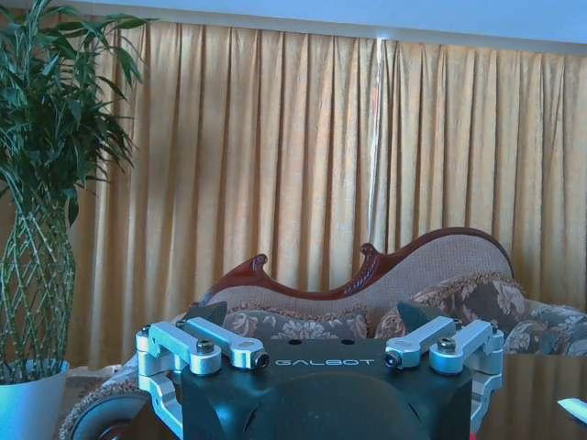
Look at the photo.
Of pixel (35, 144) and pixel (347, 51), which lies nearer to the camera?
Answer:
pixel (35, 144)
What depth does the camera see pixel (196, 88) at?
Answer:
around 7.8 feet
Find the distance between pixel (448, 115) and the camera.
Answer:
around 8.3 feet
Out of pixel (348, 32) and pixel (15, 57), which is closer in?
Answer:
pixel (15, 57)
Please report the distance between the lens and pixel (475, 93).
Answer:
around 8.3 feet
